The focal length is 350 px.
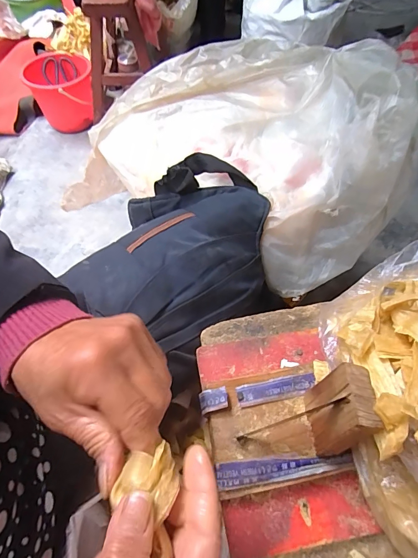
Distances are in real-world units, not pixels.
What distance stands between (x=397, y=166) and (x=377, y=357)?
284 mm

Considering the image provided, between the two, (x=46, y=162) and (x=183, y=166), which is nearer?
(x=183, y=166)

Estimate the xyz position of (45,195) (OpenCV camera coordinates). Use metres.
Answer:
(-0.508, -0.260, 1.088)

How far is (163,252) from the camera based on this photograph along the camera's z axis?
15.95 inches

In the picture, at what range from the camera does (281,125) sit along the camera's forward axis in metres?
0.529

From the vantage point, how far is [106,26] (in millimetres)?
1150

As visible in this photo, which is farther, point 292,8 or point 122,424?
point 292,8

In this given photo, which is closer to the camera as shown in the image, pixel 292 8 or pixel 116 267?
pixel 116 267

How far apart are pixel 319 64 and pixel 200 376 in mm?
524

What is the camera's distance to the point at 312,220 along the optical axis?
0.507m

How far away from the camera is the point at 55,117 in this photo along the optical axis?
1.228 meters

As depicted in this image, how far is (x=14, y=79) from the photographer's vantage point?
1.457 meters

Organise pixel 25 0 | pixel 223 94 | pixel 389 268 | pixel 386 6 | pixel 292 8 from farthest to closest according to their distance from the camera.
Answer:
1. pixel 386 6
2. pixel 25 0
3. pixel 292 8
4. pixel 223 94
5. pixel 389 268

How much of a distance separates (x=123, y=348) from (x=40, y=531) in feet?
0.672

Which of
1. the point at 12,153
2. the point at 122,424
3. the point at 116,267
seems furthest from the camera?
the point at 12,153

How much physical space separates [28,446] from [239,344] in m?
0.212

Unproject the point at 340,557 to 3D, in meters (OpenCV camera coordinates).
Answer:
(0.101, 0.212, 0.267)

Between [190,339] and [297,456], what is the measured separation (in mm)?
168

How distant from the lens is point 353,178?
1.463 feet

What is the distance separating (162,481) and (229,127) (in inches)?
19.00

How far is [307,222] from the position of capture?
492 mm

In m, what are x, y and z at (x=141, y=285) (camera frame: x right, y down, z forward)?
(-0.074, 0.008, 0.387)

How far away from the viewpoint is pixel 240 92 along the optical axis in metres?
0.565
